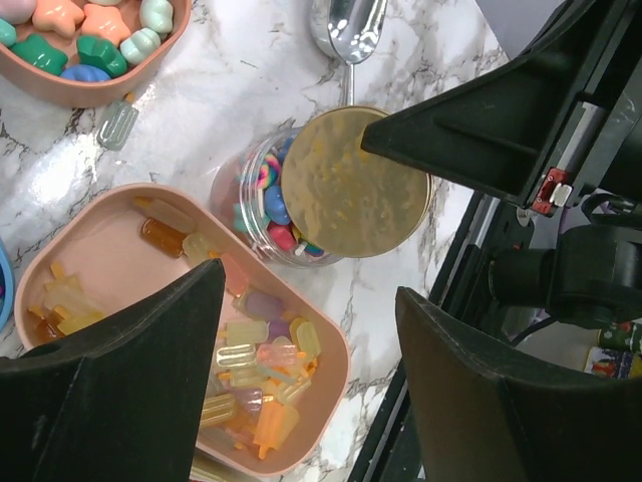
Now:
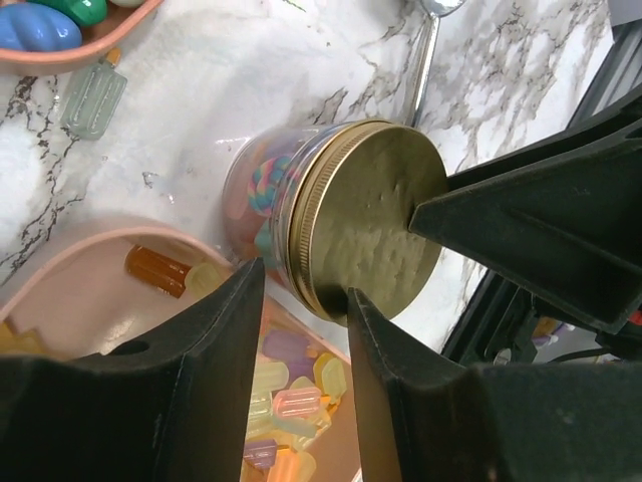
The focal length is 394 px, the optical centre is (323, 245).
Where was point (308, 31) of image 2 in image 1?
[261, 80]
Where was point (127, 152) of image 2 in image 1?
[139, 158]
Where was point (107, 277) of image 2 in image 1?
[126, 241]
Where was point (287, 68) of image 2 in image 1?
[248, 104]
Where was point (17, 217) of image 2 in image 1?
[67, 199]
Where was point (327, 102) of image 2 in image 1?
[280, 127]
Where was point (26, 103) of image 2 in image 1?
[76, 127]
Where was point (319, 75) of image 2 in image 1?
[272, 109]
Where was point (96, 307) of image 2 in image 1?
[118, 264]
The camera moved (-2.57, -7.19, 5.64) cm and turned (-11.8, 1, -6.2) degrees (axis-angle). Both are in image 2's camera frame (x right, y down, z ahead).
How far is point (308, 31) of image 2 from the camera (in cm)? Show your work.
Match in image 1: (261, 80)
Lens distortion: small
Corrected for the turn = (261, 80) rotated by (11.8, -1, 6.2) degrees = (271, -34)
Disparity in y = -34 - 31 = -65 px
Pixels from centre = -34 - 245 = -279 px
Depth = (focal length * move down - pixels from centre * move ahead) / disparity = (394 * (-7.19) - (-279) * 5.64) / (-65) = (-2832.86 - (-1573.56)) / (-65) = -1259.3 / (-65) = 19.4 cm
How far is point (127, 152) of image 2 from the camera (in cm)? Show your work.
Match in image 1: (139, 158)
Lens distortion: small
Corrected for the turn = (139, 158) rotated by (11.8, -1, 6.2) degrees = (132, 44)
Disparity in y = 44 - 152 = -108 px
Pixels from centre = 44 - 245 = -201 px
Depth = (focal length * move down - pixels from centre * move ahead) / disparity = (394 * (-7.19) - (-201) * 5.64) / (-108) = (-2832.86 - (-1133.64)) / (-108) = -1699.22 / (-108) = 15.7 cm
